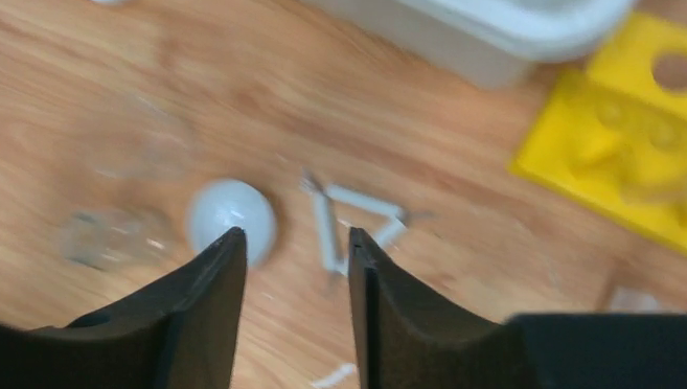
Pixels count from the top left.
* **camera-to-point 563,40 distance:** 17.1 centimetres
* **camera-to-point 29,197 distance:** 37.2 centimetres
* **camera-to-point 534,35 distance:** 17.1 centimetres
